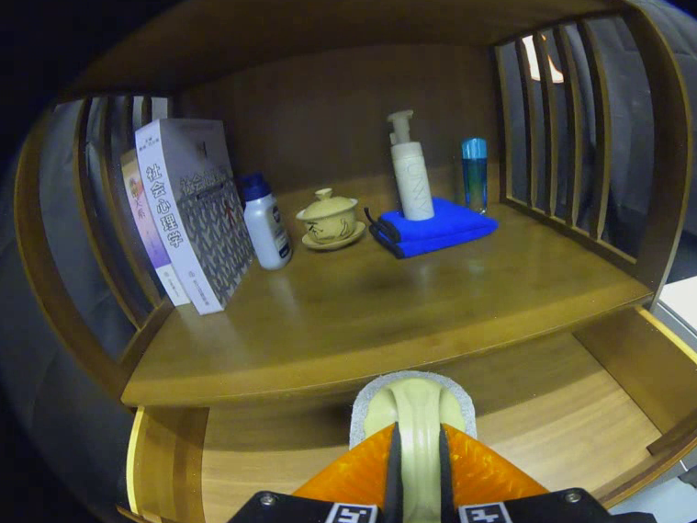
Depth to the dark blue cap at column 255, row 187, please.
Answer:
I'd estimate 34.6 centimeters.
Can you see whether the bright blue cloth at column 438, row 229 or the brown wooden countertop at column 374, row 311 is farther from the camera?
Answer:
It's the bright blue cloth.
Estimate how far the dark blue cap at column 255, row 187 lies from the light brown wooden drawer at column 557, row 408 in the physical scene.
Answer:
Close to 43.6 centimeters.
Which is more close to camera, the light brown wooden drawer at column 557, row 408 or the white pump bottle at column 410, row 175?
Answer:
The light brown wooden drawer, I think.
Tell me the distance from the viewpoint to the yellowish lidded teacup at column 329, row 219.
Answer:
Roughly 37.0 centimeters.
camera to pixel column 283, row 275 distance pls
Answer:
36.4 centimeters, roughly.
Pixel column 558, row 507 — depth?
Answer:
Close to 3.7 centimeters.
Which is at a greater distance from the camera, pixel column 472, row 489 or pixel column 610, row 346?
Answer:
Pixel column 610, row 346 is further away.
